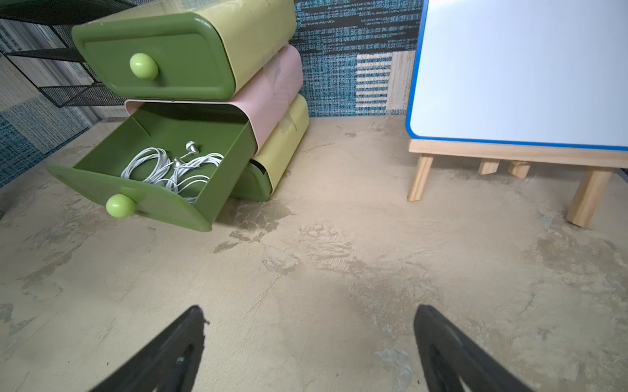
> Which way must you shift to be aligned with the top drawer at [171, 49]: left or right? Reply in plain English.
Compared with the jaws, the top drawer at [171, 49] is off to the left.
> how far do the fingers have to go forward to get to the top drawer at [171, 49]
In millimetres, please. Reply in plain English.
Along the tool axis, the top drawer at [171, 49] sits beyond the tool tip by 201 mm.
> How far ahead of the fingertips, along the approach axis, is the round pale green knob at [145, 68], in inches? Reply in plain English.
In the pointing direction, the distance still to close between the jaws and the round pale green knob at [145, 68] is 7.9 in.
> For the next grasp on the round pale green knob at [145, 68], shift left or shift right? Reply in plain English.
To line up with the round pale green knob at [145, 68], the gripper must shift left.
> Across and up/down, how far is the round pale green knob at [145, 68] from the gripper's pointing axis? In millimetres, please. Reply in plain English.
To center the round pale green knob at [145, 68] on the tool axis, the gripper moves 179 mm to the left and 95 mm up.
